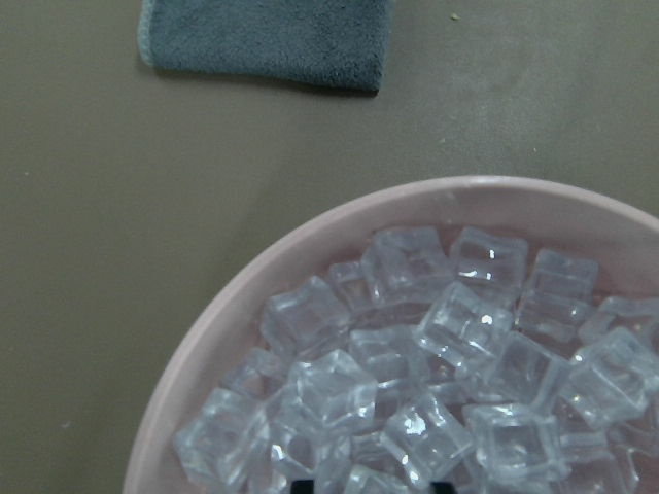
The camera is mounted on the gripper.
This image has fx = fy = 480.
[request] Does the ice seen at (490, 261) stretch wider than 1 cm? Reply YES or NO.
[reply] YES
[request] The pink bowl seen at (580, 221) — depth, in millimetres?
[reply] Somewhere near 145 mm.
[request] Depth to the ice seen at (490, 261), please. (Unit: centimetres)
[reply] 16 cm.
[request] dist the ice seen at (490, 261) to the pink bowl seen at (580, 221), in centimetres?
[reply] Roughly 3 cm.
